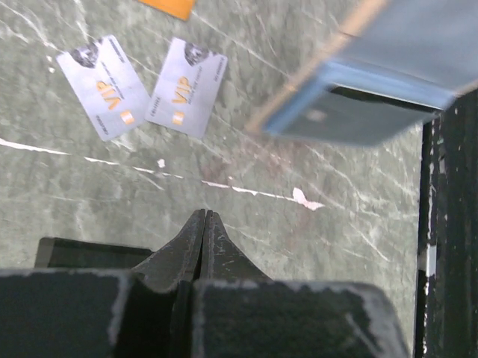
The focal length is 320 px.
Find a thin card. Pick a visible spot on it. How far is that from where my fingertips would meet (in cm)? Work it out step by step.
Where the fingertips would meet: pixel (207, 218), depth ≈ 14.9 cm
Thin card: pixel (104, 80), depth ≈ 27.8 cm
Forward = object depth - fingertip depth = 27.8 - 14.9 = 12.9 cm
Right of the fingertips ≈ -9.5 cm
Down from the fingertips ≈ -10.5 cm
Straight-line distance = √(forward² + right² + down²) = √(12.9² + (-9.5)² + (-10.5)²) = 19.2 cm
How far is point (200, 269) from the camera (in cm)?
8.6
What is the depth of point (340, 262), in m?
0.292
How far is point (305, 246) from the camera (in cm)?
28.8
